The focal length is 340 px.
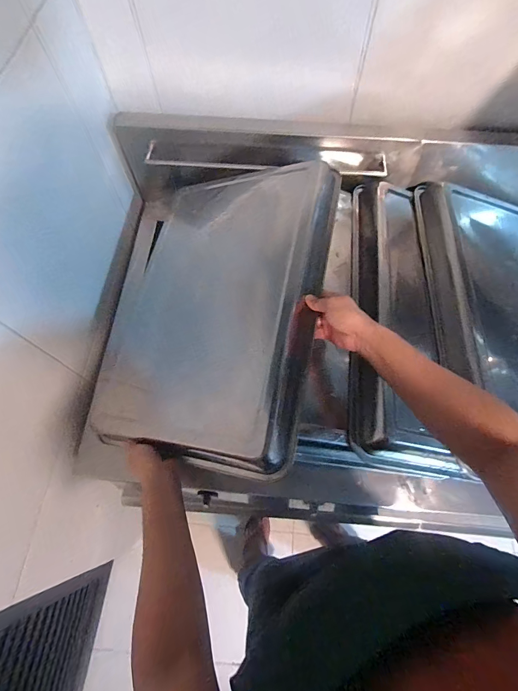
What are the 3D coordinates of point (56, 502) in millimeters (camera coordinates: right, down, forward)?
(-389, 301, 661)

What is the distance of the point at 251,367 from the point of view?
1.701ft

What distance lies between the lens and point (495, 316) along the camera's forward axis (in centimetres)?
72.1

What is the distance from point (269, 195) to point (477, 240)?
0.45 m

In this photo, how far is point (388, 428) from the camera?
0.52 metres

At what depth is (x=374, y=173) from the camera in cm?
69.9

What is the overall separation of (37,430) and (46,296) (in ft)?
0.80

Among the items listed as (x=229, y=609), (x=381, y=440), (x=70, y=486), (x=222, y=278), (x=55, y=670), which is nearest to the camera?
(x=381, y=440)

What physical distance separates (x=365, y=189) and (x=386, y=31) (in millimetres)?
256

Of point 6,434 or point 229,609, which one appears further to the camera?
point 229,609

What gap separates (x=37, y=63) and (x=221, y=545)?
57.59 inches

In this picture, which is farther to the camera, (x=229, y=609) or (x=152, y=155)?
(x=229, y=609)

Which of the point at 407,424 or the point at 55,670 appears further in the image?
the point at 55,670

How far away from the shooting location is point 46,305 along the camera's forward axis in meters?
0.63

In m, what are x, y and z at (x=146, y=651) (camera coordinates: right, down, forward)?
(-0.122, 0.331, 0.372)

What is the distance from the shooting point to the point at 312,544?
4.261 ft

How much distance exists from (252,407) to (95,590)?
3.613ft

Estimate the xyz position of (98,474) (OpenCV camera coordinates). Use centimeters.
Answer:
(-30.8, 24.9, 66.2)

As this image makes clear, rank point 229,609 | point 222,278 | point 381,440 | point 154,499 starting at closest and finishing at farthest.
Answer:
point 154,499, point 381,440, point 222,278, point 229,609

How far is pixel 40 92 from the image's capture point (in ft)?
1.78

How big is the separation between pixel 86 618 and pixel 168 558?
101.9 cm

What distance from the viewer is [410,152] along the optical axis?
71.6cm

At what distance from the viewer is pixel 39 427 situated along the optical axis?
24.46 inches
